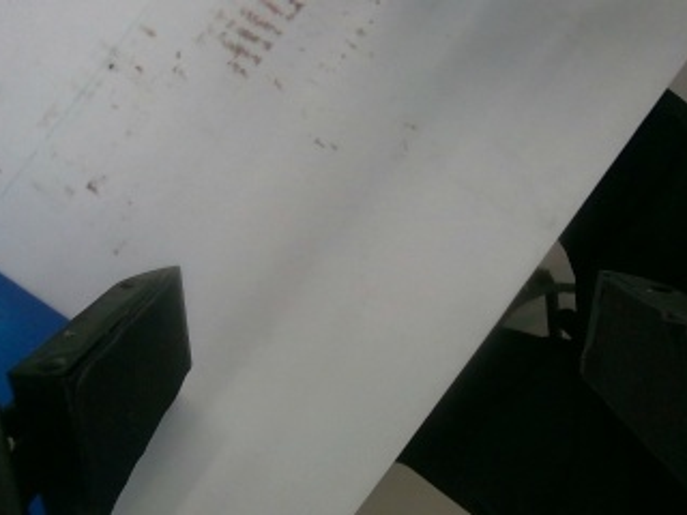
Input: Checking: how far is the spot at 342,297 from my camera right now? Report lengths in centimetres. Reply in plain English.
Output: The spot at 342,297 appears at a camera distance of 30.0 cm.
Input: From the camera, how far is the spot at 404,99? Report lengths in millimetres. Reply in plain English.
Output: The spot at 404,99 lies at roughly 302 mm from the camera.
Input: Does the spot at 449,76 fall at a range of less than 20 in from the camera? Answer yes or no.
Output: Yes.
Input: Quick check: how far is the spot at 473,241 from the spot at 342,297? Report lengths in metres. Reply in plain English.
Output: From the spot at 473,241 to the spot at 342,297 it is 0.093 m.
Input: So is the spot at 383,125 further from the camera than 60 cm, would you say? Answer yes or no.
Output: No.
